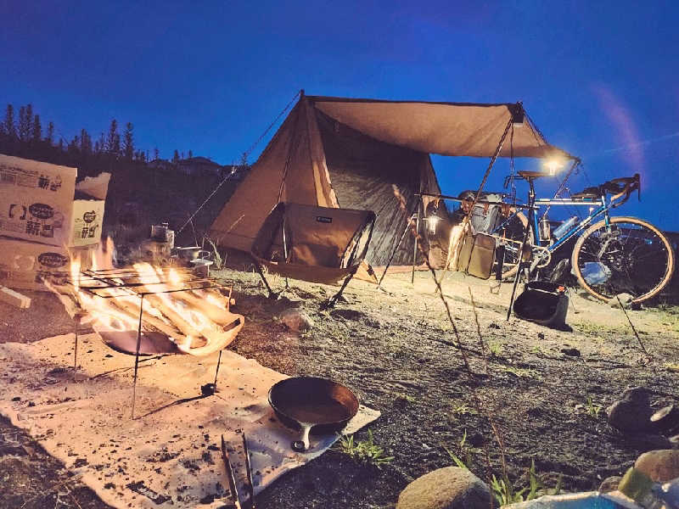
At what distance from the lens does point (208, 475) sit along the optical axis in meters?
1.60

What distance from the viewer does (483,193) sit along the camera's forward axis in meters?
7.69

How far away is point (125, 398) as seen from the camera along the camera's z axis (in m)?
2.11

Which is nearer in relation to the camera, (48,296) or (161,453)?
(161,453)

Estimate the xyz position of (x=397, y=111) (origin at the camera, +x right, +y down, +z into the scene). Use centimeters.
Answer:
(77, -189, 528)

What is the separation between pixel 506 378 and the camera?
111 inches

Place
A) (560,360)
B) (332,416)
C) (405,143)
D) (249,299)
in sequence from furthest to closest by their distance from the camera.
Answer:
(405,143)
(249,299)
(560,360)
(332,416)

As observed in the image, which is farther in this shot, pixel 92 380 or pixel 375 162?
pixel 375 162

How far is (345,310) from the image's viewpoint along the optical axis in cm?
417

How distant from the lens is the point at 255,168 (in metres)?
6.15

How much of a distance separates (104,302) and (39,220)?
1.83m

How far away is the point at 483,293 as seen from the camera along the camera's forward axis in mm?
6004

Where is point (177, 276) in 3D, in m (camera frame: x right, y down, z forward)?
(-1.05, 0.15, 2.60)

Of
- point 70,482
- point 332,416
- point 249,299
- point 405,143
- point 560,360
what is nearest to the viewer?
point 70,482

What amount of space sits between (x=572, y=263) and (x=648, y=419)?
12.5ft

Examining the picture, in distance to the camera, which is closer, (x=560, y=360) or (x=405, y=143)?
(x=560, y=360)

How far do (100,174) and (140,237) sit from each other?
9.05ft

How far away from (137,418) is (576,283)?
273 inches

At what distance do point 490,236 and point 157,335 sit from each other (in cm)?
459

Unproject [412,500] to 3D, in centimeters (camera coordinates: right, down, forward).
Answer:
(26, 88, 143)

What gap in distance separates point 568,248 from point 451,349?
6.78 metres

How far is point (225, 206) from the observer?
6609 mm

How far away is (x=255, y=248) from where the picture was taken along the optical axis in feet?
13.8
